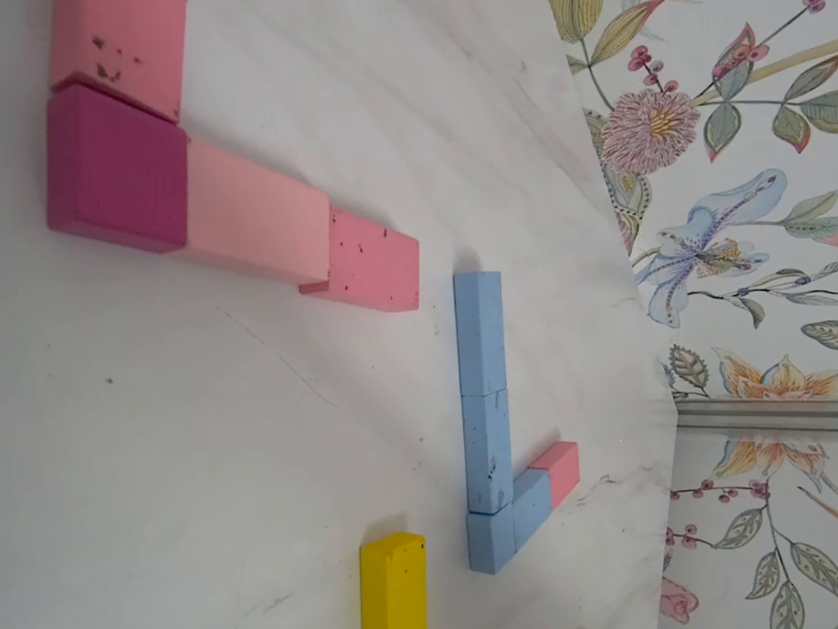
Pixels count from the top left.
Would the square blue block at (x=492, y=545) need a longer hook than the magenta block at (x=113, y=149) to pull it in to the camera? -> yes
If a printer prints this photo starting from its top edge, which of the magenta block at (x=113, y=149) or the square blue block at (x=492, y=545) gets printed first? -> the magenta block
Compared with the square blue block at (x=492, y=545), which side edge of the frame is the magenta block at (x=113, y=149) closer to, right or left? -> left
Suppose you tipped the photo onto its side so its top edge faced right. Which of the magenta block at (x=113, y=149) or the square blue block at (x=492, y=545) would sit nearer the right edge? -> the magenta block
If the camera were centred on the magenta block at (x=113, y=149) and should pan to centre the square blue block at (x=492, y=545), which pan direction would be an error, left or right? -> left
